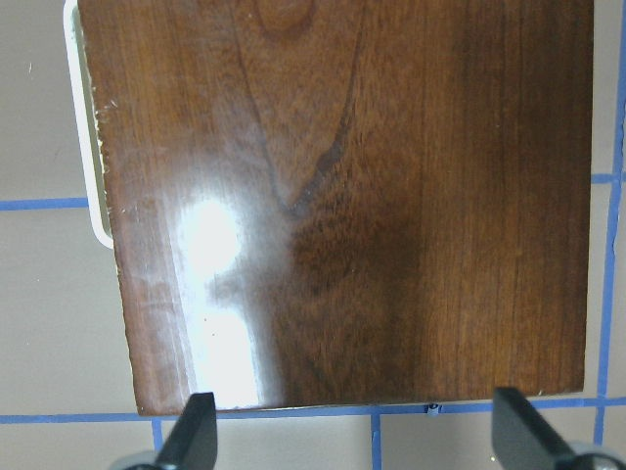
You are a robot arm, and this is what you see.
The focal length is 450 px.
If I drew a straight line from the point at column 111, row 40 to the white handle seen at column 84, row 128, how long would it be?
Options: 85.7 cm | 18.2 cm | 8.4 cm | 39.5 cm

8.4 cm

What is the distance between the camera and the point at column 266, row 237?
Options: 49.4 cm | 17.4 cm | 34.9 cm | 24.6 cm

24.6 cm

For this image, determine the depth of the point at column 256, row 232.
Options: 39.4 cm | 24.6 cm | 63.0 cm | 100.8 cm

24.6 cm

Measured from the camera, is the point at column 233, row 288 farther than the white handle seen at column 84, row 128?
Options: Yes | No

No

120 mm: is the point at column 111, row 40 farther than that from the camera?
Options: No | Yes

Yes

